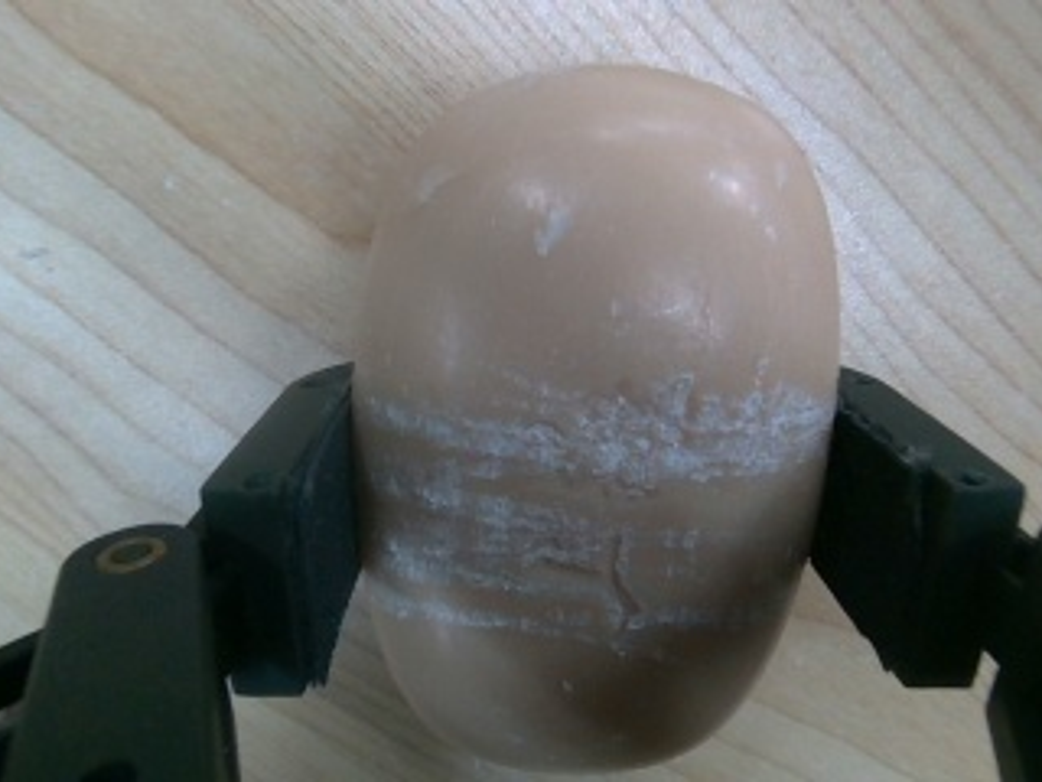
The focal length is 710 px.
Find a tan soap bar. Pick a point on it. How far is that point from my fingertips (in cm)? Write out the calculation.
Where the fingertips would meet: at (595, 431), depth: about 11.2 cm
Tan soap bar: at (600, 376), depth: about 6.2 cm
Ahead = object depth - fingertip depth = 6.2 - 11.2 = -5.0 cm
Right of the fingertips: about -0.3 cm
Down from the fingertips: about -0.8 cm
Straight-line distance = sqrt(ahead^2 + right^2 + down^2) = sqrt((-5.0)^2 + (-0.3)^2 + (-0.8)^2) = 5.1 cm
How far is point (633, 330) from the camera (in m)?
0.061
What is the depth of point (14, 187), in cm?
9.7
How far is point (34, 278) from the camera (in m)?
0.101
